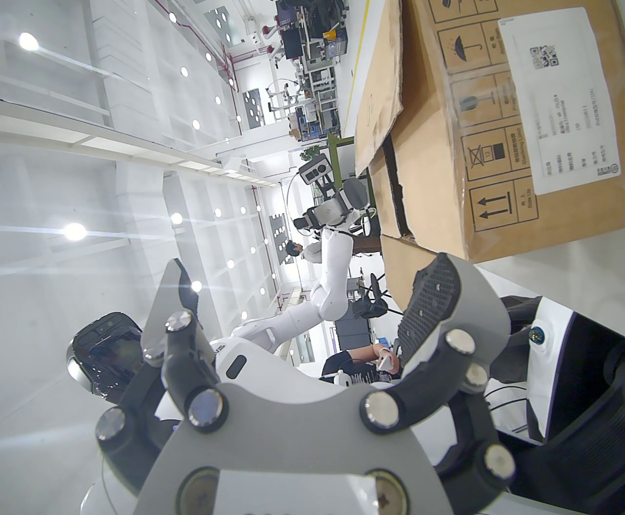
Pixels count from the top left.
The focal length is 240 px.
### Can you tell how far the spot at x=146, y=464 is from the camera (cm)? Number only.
5.4

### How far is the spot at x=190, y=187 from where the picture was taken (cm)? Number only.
514.6

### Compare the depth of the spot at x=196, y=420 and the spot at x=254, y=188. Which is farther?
spot at x=254, y=188

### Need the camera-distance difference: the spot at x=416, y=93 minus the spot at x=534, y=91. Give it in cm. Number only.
4.5

